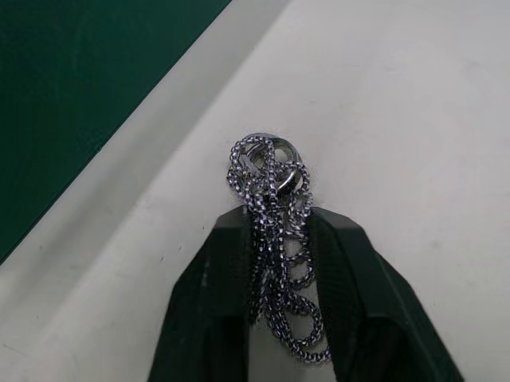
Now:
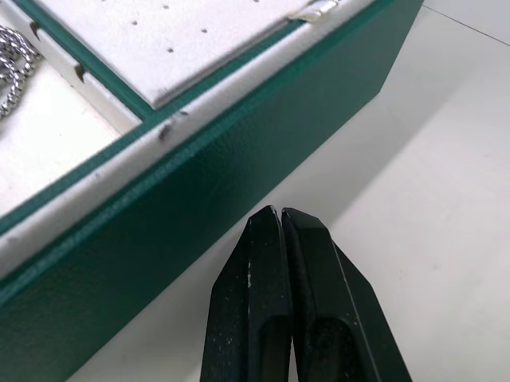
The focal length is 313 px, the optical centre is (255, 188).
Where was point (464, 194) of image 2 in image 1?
[348, 45]
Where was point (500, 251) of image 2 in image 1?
[381, 78]
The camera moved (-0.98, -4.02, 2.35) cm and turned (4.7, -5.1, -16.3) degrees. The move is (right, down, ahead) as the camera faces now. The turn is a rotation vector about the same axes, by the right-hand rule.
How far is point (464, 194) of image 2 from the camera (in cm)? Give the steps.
Same point in image 1: (348, 45)
Lens distortion: small
Without the rotation = (348, 45) rotated by (-4.7, 5.1, 16.3) degrees = (409, 106)
Parallax in y = 106 - 194 = -88 px
Pixels from centre = 106 - 188 = -82 px
Depth = (focal length × move down - pixels from centre × move ahead) / parallax = (313 × (-4.02) - (-82) × 2.35) / (-88) = (-1258.26 - (-192.7)) / (-88) = -1065.56 / (-88) = 12.1 cm
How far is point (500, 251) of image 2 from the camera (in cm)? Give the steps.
Same point in image 1: (381, 78)
Lens distortion: too large to triangulate
Estimated depth ≈ 10.7 cm
